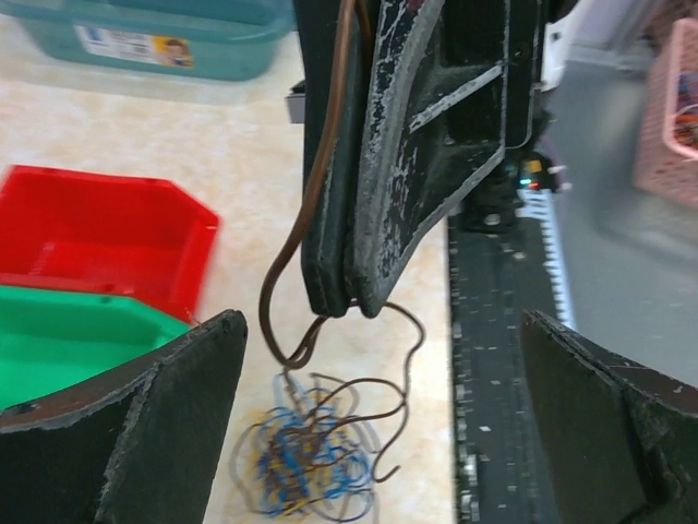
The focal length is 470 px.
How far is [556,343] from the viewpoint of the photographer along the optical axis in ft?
0.370

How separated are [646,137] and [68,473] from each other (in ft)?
2.386

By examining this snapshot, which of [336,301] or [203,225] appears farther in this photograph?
[203,225]

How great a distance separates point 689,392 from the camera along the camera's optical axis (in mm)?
81

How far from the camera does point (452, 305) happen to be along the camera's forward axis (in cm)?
48.9

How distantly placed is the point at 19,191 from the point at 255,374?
0.883 ft

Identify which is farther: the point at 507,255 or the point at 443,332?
the point at 507,255

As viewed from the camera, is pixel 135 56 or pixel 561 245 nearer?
pixel 561 245

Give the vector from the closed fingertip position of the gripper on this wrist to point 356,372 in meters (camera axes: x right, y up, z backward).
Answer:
(-0.003, -0.085, -0.297)

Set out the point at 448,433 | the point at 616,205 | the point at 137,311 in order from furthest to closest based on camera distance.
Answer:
the point at 616,205, the point at 448,433, the point at 137,311

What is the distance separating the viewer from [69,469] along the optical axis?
0.069m

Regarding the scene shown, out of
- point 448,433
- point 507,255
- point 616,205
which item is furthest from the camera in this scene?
point 616,205

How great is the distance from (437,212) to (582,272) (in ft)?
1.571

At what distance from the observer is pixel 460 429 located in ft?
1.391

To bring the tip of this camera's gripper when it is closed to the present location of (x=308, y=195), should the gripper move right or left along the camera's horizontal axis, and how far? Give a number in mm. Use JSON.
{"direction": "left", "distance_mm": 17}

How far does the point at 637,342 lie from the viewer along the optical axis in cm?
47.8

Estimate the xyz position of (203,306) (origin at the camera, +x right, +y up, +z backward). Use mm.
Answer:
(-141, -43, -469)

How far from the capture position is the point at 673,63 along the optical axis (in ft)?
1.959

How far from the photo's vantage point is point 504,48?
0.118 m

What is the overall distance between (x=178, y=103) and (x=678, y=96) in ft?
2.175

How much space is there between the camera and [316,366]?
447 millimetres

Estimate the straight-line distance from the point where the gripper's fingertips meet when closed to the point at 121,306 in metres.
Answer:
0.297

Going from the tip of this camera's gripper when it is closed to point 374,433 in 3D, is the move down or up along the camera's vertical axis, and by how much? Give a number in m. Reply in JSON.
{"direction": "down", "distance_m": 0.134}

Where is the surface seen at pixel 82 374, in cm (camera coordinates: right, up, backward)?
(-23.2, -9.9, -42.5)

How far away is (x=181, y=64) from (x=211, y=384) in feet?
1.927

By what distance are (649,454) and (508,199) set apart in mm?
509

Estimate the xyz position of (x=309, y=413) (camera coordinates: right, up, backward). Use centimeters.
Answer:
(-3.5, -13.4, -42.1)
